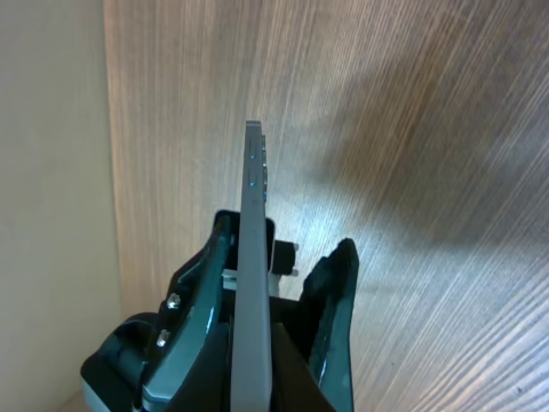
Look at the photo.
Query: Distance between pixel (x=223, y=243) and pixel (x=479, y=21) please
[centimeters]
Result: around 22.0 centimetres
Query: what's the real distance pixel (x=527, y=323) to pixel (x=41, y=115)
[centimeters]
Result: around 53.9 centimetres
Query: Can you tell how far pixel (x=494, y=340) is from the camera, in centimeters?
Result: around 31.5 centimetres
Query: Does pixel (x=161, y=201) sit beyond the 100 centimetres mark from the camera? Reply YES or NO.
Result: NO
